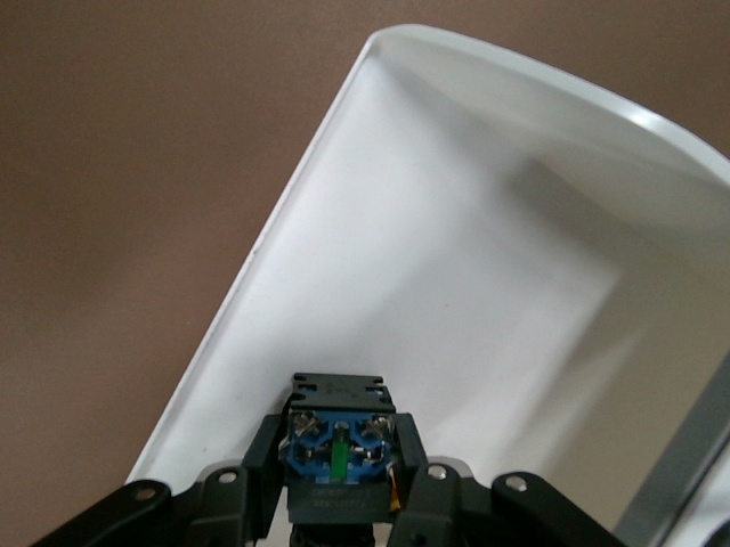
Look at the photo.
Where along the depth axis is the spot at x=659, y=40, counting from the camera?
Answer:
39.2 cm.
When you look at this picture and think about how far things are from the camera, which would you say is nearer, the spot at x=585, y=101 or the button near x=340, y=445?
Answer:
The spot at x=585, y=101.
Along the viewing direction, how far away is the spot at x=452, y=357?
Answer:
17.4 cm.
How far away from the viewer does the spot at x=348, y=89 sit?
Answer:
14.0 cm.
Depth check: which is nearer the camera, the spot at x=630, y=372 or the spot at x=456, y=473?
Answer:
The spot at x=456, y=473.
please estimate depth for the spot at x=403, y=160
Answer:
15.2 cm.
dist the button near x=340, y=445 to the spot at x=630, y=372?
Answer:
11.4 cm.
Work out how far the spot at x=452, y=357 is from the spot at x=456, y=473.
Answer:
6.1 cm.
